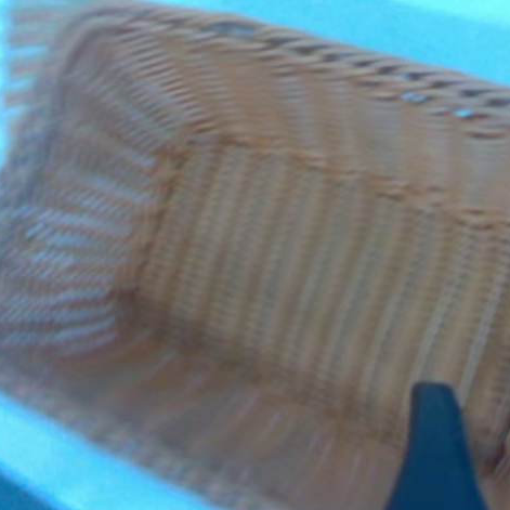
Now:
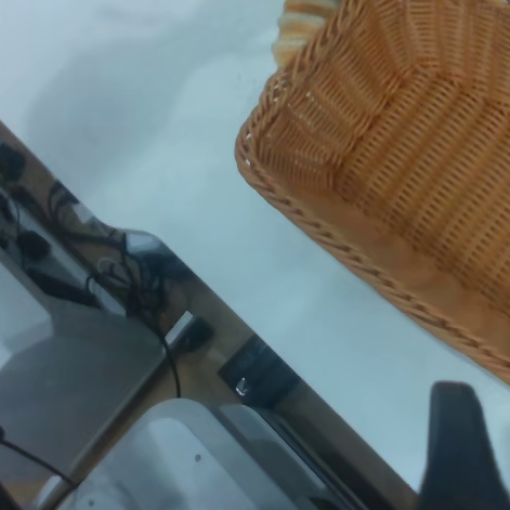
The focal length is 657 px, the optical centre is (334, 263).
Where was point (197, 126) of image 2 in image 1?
out of view
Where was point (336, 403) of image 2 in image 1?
out of view
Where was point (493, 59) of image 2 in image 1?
[273, 107]
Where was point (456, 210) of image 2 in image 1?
[293, 310]
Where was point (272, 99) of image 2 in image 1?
out of view
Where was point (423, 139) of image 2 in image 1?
[226, 224]
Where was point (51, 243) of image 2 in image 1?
out of view
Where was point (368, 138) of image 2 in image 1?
[159, 241]
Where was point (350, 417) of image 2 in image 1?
out of view
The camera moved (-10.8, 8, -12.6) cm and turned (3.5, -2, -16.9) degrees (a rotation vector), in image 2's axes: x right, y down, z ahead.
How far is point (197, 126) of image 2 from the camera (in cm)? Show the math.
Match in image 1: out of view, so can't triangulate
Depth ≈ 56.4 cm
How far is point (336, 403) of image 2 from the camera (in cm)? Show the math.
Match in image 1: out of view, so can't triangulate
Depth ≈ 48.2 cm
